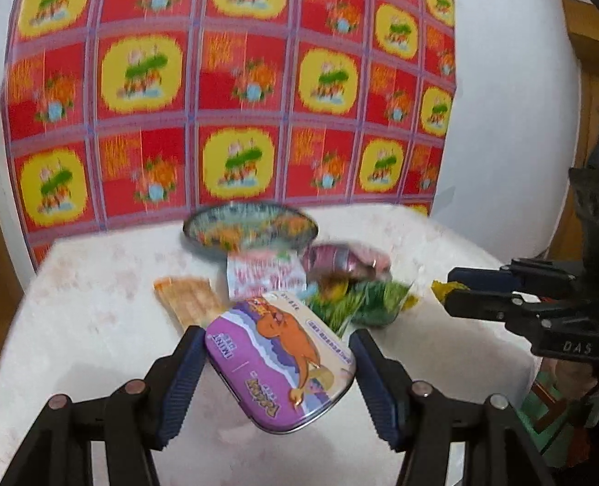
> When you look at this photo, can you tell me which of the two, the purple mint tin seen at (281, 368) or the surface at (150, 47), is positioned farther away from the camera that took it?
The surface at (150, 47) is the farther one.
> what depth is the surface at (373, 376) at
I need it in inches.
Maybe 3.5 in.
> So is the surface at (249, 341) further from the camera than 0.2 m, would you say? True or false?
False
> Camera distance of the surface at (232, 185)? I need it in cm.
I'd estimate 42.4 cm.
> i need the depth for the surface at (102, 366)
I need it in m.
Around 0.154 m.
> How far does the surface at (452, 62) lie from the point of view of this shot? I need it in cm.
It's about 49.2 cm away.
